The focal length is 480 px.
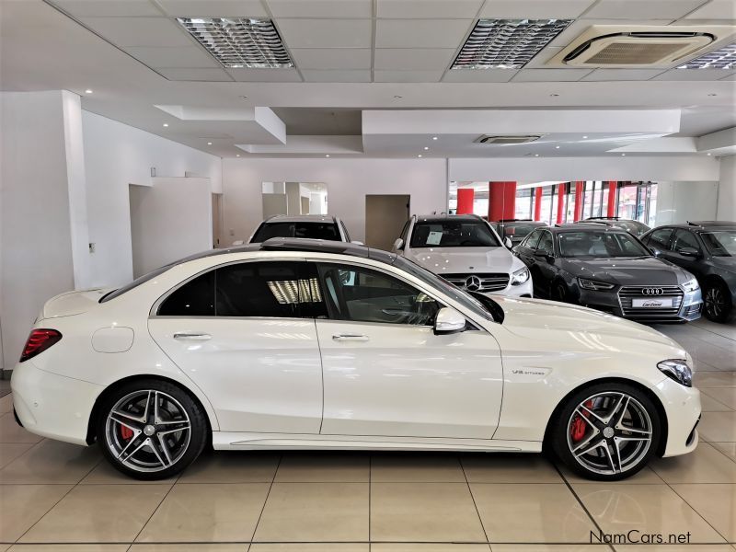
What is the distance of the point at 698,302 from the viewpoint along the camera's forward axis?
6.38m

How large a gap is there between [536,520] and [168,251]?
8.59 m

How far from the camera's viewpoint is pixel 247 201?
49.9 feet

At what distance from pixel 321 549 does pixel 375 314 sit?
1.35m

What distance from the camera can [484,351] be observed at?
2.89 meters

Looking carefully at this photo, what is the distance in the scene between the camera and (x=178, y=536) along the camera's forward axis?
2525 millimetres

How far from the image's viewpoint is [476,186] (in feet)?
52.0

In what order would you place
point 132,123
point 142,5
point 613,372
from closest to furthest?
point 613,372
point 142,5
point 132,123

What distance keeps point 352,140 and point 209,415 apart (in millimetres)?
11840

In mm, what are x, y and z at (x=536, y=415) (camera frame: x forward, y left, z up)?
(2926, -1030, -850)

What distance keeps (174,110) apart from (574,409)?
7342 mm

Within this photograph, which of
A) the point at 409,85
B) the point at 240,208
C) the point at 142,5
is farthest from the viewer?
the point at 240,208

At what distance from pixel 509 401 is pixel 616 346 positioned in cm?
76

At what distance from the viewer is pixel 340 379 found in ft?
9.41

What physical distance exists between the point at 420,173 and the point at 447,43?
10.8 m

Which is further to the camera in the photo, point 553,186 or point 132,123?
point 553,186

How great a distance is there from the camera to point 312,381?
113 inches

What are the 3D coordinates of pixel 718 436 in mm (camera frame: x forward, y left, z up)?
(3682, -2694, -1232)

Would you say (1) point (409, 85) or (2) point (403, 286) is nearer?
(2) point (403, 286)

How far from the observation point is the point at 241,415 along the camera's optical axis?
9.58ft

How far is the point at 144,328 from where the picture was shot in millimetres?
2924

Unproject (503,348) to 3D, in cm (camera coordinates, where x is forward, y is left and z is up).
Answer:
(291, -82, -44)

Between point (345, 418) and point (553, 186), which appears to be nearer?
point (345, 418)
